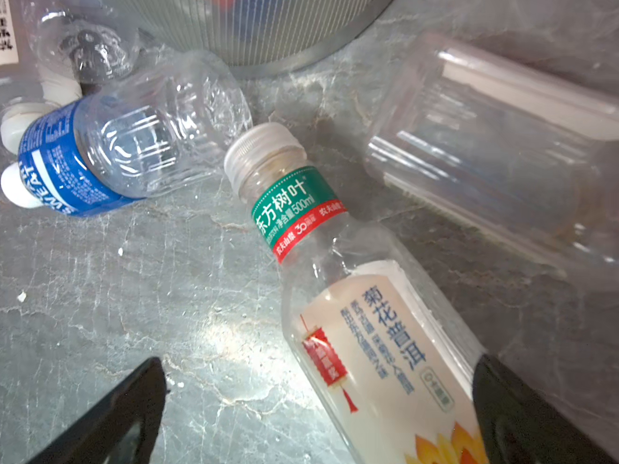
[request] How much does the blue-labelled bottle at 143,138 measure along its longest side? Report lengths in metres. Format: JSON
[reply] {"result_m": 0.165}
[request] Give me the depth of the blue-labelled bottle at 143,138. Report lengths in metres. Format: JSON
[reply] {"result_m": 0.161}
